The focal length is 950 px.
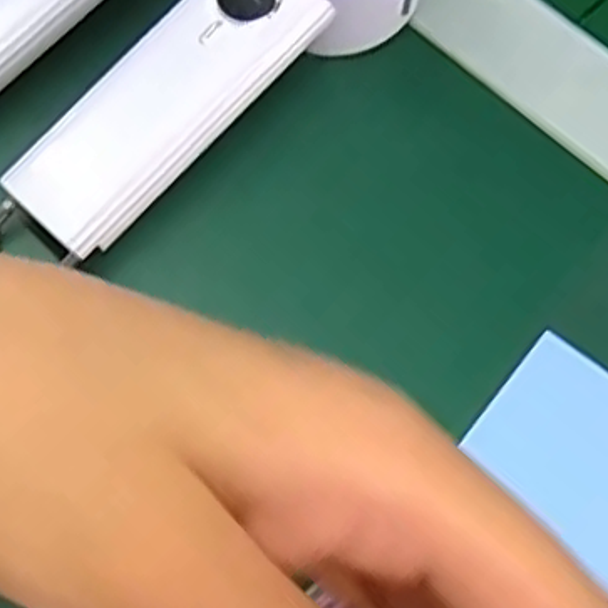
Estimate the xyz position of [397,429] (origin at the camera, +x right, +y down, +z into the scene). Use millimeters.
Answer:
(13, 17, 137)

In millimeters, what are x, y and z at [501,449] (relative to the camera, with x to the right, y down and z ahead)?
(59, 45, 306)

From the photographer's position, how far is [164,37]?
1.009 ft

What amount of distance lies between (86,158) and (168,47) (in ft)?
0.150

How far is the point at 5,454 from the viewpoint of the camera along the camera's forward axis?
0.436 feet

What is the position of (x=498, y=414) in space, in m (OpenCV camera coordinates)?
(0.059, 0.034, 0.311)

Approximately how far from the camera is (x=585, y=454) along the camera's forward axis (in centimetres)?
30.8

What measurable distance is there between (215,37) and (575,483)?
17.8cm

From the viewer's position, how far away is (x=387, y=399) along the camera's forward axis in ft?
0.460

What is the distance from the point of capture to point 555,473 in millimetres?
305

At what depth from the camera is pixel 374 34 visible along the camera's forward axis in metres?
0.346

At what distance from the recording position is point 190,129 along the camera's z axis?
305 mm

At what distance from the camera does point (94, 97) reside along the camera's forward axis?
0.305 meters

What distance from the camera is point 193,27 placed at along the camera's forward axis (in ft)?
1.007
